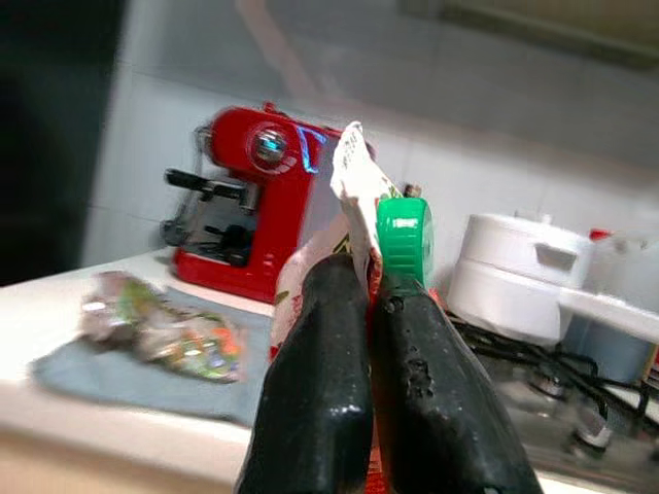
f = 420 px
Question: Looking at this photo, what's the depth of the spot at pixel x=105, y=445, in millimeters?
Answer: 268 mm

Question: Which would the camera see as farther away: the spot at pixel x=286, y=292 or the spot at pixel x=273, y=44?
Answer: the spot at pixel x=273, y=44

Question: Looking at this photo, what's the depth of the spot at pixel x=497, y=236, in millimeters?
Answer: 620 mm

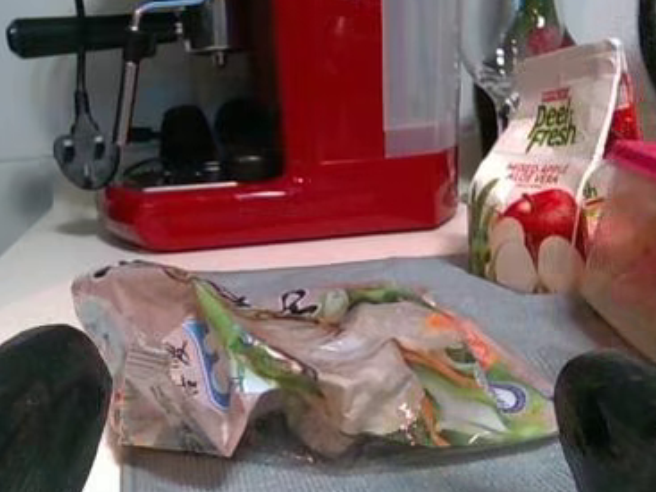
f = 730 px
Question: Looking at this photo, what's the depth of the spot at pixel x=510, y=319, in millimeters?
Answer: 319 mm

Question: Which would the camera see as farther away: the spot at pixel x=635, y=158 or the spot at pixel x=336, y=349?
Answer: the spot at pixel x=635, y=158

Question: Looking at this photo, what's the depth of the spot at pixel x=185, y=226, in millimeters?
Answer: 487 mm

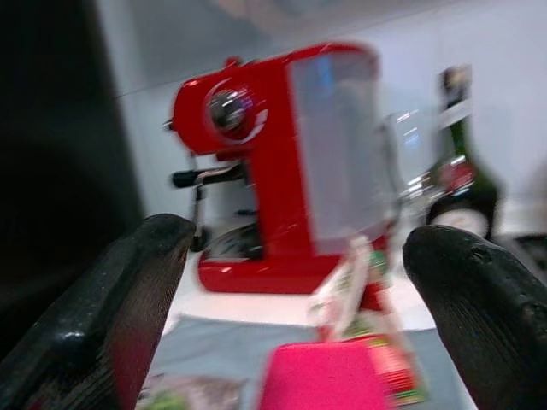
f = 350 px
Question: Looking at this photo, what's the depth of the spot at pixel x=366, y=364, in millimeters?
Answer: 176 mm

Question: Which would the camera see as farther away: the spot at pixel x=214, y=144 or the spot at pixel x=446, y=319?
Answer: the spot at pixel x=214, y=144

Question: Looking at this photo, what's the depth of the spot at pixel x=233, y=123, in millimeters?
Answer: 390 mm

